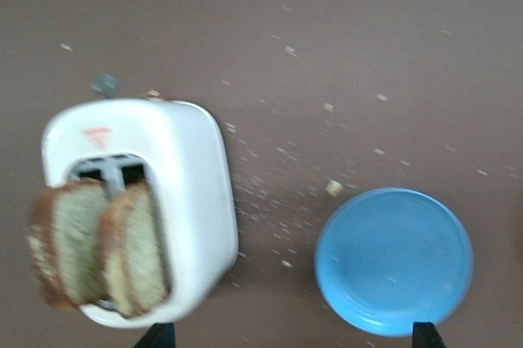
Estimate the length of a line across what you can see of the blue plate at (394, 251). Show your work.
Physical span ≈ 19.8 cm
Edge pixels: (325, 295), (462, 227)
Span in the image = √((462 − 325)² + (295 − 227)²) = 153 px
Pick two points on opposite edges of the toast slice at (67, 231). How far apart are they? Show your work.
Physical span ≈ 10.0 cm
Edge pixels: (66, 309), (69, 183)
Span in the image = √((69 − 66)² + (309 − 183)²) = 126 px
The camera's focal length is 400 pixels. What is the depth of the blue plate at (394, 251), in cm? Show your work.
Depth = focal length × physical span / span in the image = 400 × 19.8 / 153 = 51.8 cm
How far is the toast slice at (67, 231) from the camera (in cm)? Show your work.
Depth = focal length × physical span / span in the image = 400 × 10.0 / 126 = 31.7 cm
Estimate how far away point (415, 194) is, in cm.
51.0
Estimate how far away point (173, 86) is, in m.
0.516
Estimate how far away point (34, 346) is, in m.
0.573
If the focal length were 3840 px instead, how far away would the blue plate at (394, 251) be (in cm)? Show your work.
Depth = focal length × physical span / span in the image = 3840 × 19.8 / 153 = 496.9 cm
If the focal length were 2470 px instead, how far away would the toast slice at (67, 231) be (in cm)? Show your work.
Depth = focal length × physical span / span in the image = 2470 × 10.0 / 126 = 196.0 cm
